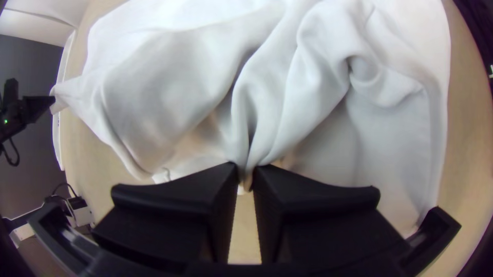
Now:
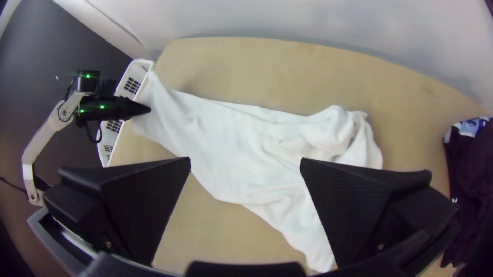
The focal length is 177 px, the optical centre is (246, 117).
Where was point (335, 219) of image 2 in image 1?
on the gripper
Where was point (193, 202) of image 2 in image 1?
[111, 160]
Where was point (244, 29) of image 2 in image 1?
out of view
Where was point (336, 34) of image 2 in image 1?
out of view
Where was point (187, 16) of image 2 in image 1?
out of view
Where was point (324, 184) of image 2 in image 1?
on the gripper
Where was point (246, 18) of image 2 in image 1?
out of view
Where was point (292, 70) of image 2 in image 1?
out of view
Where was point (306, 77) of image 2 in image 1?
out of view
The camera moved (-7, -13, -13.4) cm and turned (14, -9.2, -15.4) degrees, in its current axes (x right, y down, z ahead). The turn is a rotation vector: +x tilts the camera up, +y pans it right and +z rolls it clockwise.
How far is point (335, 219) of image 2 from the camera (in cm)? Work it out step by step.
Match in image 1: it moves with the camera, so can't triangulate
Estimated depth ~ 6.4 cm
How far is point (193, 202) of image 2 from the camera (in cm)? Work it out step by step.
Match in image 1: (111, 160)
Lens distortion: too large to triangulate
Estimated depth ~ 35.9 cm
